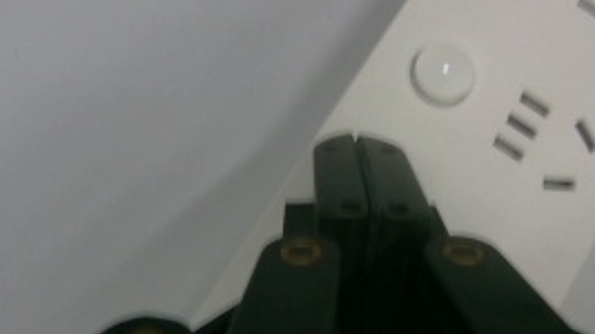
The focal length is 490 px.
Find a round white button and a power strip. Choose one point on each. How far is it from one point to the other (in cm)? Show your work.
Round white button: pixel (444, 72), depth: about 11.5 cm
Power strip: pixel (522, 74), depth: about 11.7 cm
Offset in the image plane: about 2.0 cm
Depth offset = 11.7 - 11.5 = 0.2 cm
Total distance = sqrt(offset in the image plane^2 + depth offset^2) = sqrt(2.0^2 + 0.2^2) = 2.0 cm
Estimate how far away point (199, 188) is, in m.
0.14
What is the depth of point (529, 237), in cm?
11.3
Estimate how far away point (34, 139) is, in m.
0.14
